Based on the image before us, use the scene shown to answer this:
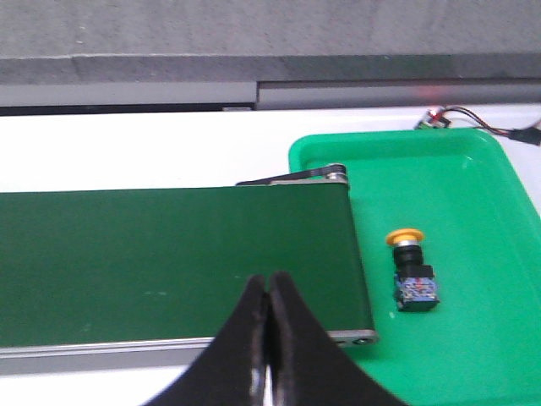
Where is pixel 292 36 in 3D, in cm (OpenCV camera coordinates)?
(3.1, -19.9, 53.3)

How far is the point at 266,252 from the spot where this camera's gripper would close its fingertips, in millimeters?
257

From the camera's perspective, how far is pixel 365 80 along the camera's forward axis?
560 mm

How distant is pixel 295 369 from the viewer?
0.069 meters

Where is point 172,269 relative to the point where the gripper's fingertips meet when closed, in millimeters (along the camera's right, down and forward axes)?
(-85, 34, 244)

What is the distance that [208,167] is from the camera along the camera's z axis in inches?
20.43

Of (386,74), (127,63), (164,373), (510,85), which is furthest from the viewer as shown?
(510,85)

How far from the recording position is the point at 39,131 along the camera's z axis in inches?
21.66

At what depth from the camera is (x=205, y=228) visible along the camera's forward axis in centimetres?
38.6

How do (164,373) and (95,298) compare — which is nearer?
(95,298)

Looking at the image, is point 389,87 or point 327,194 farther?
point 389,87

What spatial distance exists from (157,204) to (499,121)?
0.473 meters

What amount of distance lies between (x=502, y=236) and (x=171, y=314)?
0.367 m

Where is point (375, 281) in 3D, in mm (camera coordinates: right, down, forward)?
(112, 91, 432)

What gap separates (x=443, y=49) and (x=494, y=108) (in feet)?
0.452

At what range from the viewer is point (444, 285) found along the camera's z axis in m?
0.431

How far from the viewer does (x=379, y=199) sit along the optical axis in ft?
1.627

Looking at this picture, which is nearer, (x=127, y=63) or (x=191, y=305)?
(x=191, y=305)

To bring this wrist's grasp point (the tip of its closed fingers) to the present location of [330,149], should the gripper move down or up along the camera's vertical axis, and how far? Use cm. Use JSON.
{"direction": "up", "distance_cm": 8.6}

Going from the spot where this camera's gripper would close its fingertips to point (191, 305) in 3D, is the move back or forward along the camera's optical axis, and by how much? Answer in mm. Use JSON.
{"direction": "forward", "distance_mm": 225}

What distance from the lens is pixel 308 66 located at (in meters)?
0.523

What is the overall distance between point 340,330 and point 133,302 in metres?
0.169

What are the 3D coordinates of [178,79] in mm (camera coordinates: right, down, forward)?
(-113, -144, 531)

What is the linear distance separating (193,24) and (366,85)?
242 millimetres

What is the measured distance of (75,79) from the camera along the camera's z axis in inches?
20.43

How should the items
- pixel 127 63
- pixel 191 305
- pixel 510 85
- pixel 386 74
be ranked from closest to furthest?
1. pixel 191 305
2. pixel 127 63
3. pixel 386 74
4. pixel 510 85

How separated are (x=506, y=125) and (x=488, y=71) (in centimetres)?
8.3
